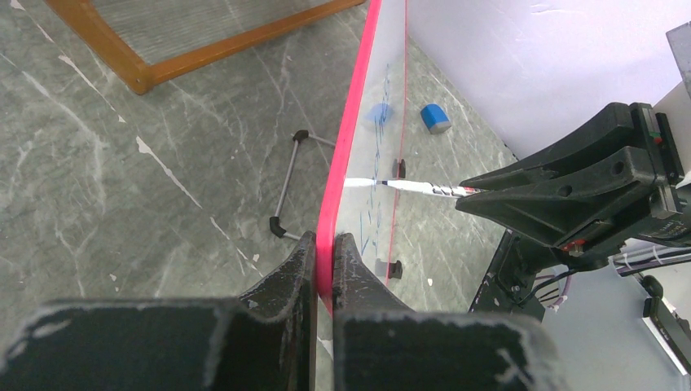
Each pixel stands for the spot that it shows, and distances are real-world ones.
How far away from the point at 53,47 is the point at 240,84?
0.19 meters

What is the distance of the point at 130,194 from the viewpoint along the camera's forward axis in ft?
1.10

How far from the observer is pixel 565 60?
665 millimetres

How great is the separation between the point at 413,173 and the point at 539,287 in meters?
0.29

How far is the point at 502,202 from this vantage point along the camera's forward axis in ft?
0.86

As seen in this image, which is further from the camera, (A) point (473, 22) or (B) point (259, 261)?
(A) point (473, 22)

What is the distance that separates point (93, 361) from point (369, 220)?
0.19 m

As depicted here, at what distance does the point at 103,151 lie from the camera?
34.0cm

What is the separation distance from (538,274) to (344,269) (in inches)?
24.06

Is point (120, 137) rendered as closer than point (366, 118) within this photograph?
No

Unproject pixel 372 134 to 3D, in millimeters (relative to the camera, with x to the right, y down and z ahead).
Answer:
(17, -37, 206)

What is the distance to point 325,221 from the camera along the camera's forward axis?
12.9 cm

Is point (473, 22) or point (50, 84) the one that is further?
point (473, 22)

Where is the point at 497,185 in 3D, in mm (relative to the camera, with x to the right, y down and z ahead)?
(119, -10, 273)

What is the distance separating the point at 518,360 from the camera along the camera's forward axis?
3.1 cm

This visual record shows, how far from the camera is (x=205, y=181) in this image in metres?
0.38

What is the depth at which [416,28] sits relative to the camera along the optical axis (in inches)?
31.31
